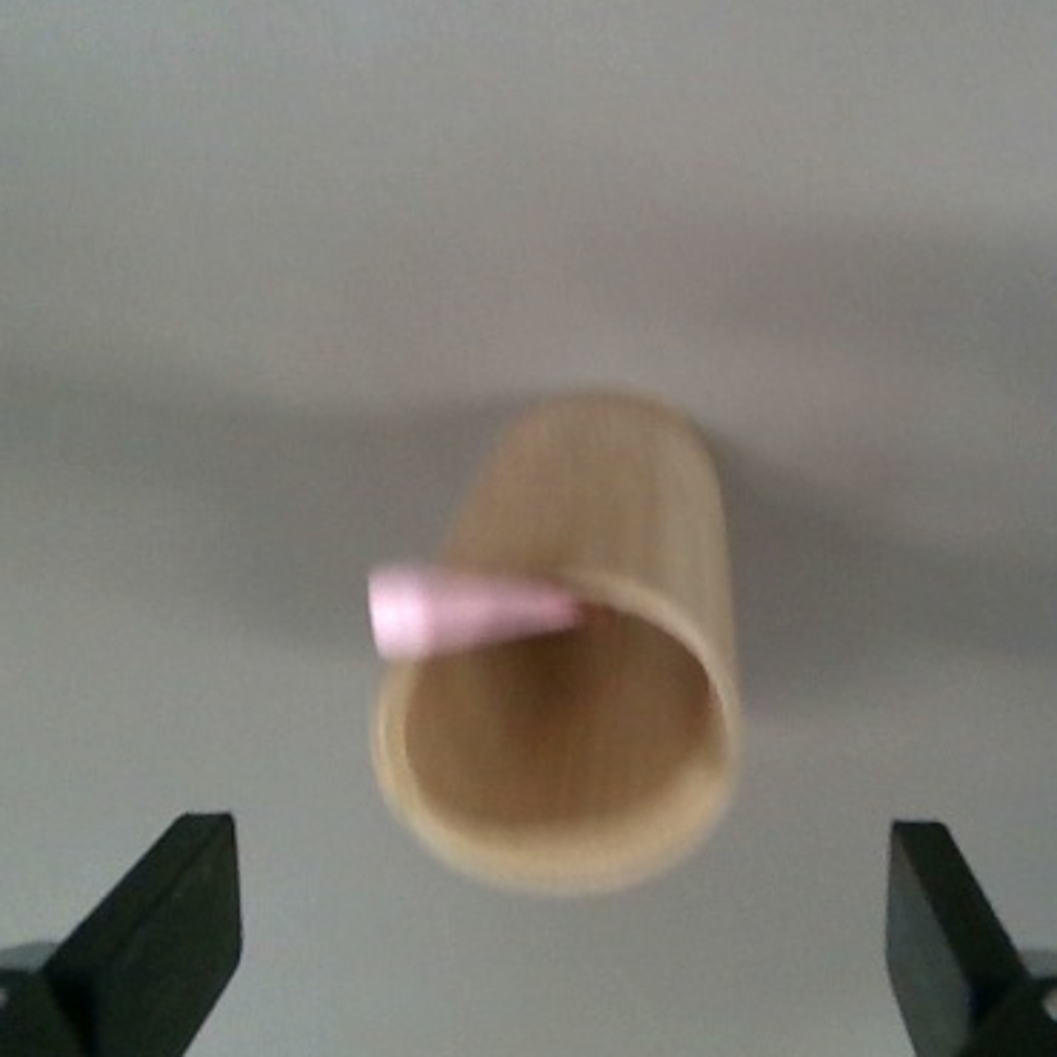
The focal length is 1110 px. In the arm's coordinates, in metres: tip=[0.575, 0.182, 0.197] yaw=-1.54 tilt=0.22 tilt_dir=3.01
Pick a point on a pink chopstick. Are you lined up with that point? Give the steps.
Pink chopstick: at (464, 609)
Where the gripper would land: (604, 611)
Gap right in the picture: about -0.030 m
Gap up in the picture: about 0.000 m
Picture right, in the arm's axes = (cos(yaw), sin(yaw)) = (cos(-1.54), sin(-1.54)) = (0.031, -1.000)
Picture up, in the arm's axes = (-sin(yaw), cos(yaw)) = (1.000, 0.031)
Move = gap right * picture right + gap up * picture up = -0.030 * (0.031, -1.000) + 0.000 * (1.000, 0.031) = (-0.001, 0.030) m
New position = tip + move = (0.575, 0.182) + (-0.001, 0.030) = (0.574, 0.212) m
Distance to move = sqrt((-0.001)^2 + 0.030^2) = 0.030 m
Lined up (within 0.02 m)? 0.030 >= 0.02, so no
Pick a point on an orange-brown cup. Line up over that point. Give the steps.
Orange-brown cup: at (569, 647)
Where the gripper would land: (604, 611)
Gap right in the picture: about -0.017 m
Gap up in the picture: about -0.061 m
Picture right, in the arm's axes = (cos(yaw), sin(yaw)) = (cos(-1.54), sin(-1.54)) = (0.031, -1.000)
Picture up, in the arm's axes = (-sin(yaw), cos(yaw)) = (1.000, 0.031)
Move = gap right * picture right + gap up * picture up = -0.017 * (0.031, -1.000) + (-0.061) * (1.000, 0.031) = (-0.062, 0.015) m
New position = tip + move = (0.575, 0.182) + (-0.062, 0.015) = (0.513, 0.197) m
Distance to move = sqrt((-0.062)^2 + 0.015^2) = 0.064 m
Lined up before the move (within 0.02 m)? 0.064 >= 0.02, so no
